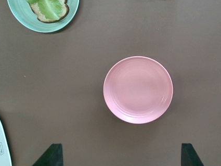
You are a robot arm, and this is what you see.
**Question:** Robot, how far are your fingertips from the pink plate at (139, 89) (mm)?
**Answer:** 431

